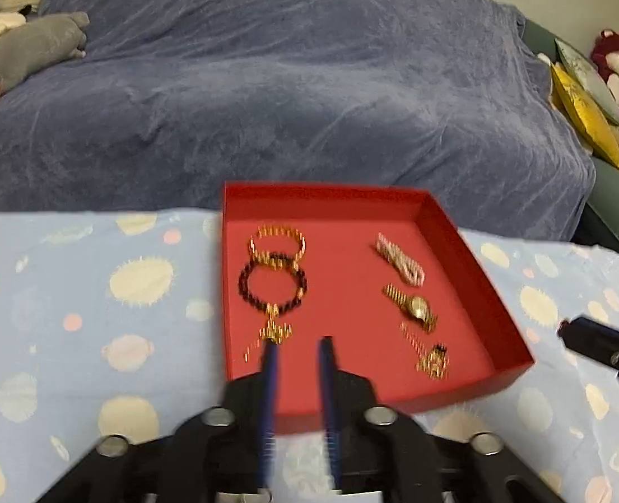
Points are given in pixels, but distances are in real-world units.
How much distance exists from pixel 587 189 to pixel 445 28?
0.795m

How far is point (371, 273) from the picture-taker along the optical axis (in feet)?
1.146

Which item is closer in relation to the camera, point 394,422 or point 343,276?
point 394,422

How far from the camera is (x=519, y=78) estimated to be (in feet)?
3.599

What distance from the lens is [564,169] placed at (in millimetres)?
898

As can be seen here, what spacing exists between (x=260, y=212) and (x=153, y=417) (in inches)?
9.32

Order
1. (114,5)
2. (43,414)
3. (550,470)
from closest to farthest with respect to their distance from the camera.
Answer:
(43,414), (550,470), (114,5)

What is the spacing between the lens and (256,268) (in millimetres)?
330

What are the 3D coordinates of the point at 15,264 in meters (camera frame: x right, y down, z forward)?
(-0.309, 0.010, 0.269)

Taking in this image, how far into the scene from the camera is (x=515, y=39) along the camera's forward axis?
114.7cm

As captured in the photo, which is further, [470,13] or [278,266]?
[470,13]

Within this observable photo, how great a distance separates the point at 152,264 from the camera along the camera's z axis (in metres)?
0.311

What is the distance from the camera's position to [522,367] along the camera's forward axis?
22.9 centimetres

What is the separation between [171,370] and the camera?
0.236m

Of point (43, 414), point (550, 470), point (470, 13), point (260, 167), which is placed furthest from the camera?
point (470, 13)

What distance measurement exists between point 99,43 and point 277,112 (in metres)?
0.800

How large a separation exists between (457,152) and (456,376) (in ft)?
2.310

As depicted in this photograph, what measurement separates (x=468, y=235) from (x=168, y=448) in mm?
454

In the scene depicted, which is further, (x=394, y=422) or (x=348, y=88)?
(x=348, y=88)

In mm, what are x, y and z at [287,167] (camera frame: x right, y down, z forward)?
(-49, -190, 772)

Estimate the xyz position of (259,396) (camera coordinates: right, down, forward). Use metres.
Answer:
(-0.013, 0.039, 0.086)

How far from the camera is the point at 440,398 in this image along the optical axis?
222mm

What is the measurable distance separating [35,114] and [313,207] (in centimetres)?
75.7
